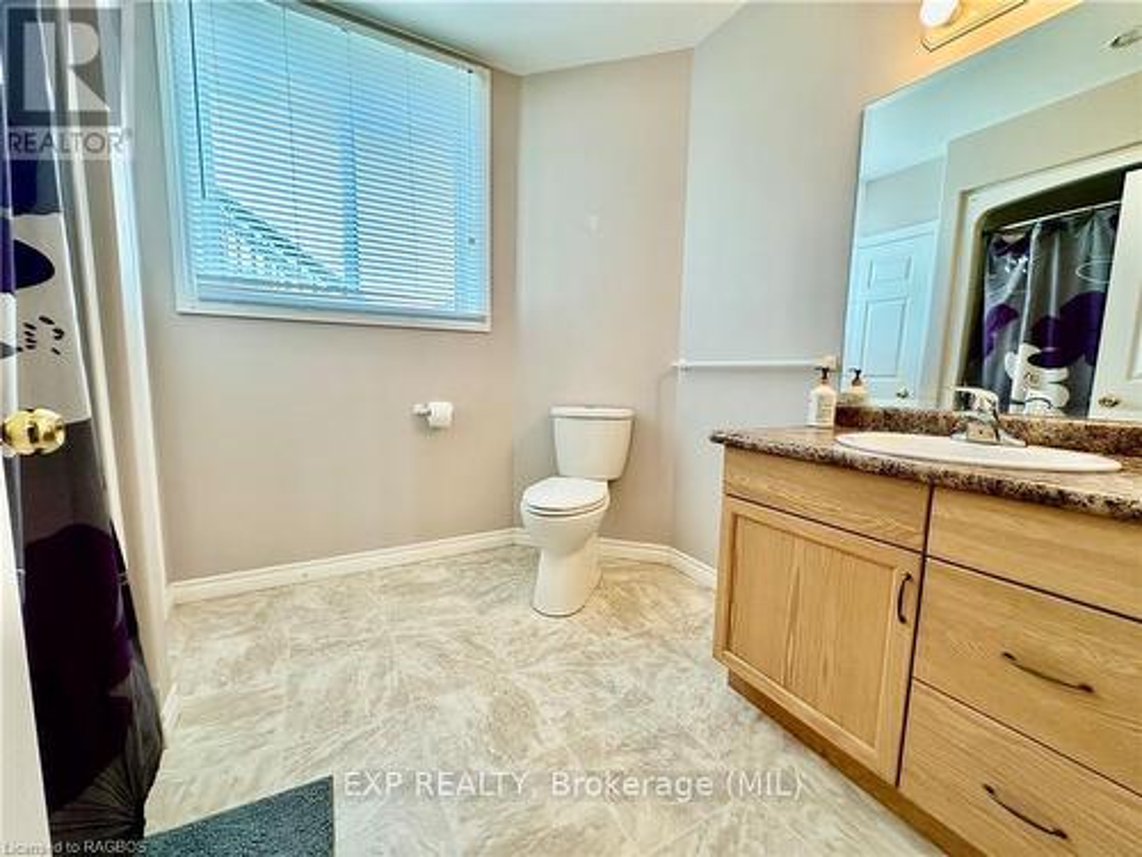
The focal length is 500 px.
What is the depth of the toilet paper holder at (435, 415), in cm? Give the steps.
Opposite edges: (412, 413), (453, 413)
Actual size ~ 18.4 cm
Size in pixels = 453 - 412 = 41 px
Distance = focal length * actual size / size in pixels = 500 * 18.4 / 41 = 224.4 cm
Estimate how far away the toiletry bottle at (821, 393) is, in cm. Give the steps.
Opposite edges: (825, 365), (820, 428)
Actual size ~ 19.2 cm
Size in pixels = sqrt((825 - 820)**2 + (428 - 365)**2) = 63 px
Distance = focal length * actual size / size in pixels = 500 * 19.2 / 63 = 152.4 cm
